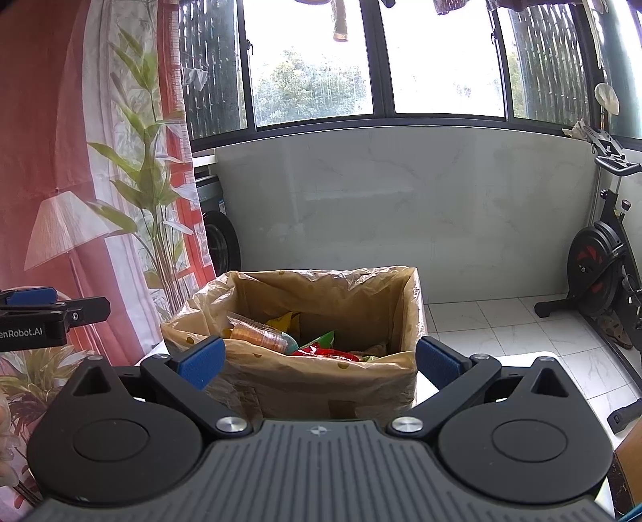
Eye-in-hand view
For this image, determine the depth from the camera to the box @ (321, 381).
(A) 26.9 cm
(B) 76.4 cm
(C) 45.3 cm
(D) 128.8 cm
A
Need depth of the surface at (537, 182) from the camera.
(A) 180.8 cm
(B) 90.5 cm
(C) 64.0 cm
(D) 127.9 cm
D
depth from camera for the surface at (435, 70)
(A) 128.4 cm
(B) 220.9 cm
A
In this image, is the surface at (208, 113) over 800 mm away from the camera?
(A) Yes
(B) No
A
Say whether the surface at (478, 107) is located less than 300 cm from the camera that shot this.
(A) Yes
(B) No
A
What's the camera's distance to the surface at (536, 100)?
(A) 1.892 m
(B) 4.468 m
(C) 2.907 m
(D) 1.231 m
D
